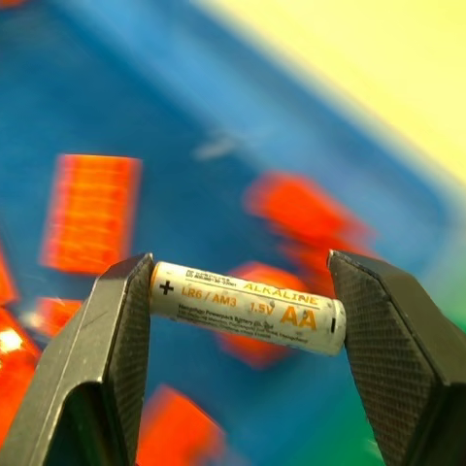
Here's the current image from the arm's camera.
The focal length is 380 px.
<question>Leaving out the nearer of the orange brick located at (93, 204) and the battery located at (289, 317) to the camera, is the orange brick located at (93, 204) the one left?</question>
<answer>Yes</answer>
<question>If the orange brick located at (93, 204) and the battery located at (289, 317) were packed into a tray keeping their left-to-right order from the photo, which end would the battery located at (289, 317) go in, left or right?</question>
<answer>Right</answer>
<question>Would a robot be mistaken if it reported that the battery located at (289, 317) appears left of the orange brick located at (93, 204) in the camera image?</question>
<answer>Yes</answer>
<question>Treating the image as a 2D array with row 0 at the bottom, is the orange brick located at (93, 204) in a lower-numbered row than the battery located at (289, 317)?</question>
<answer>No</answer>
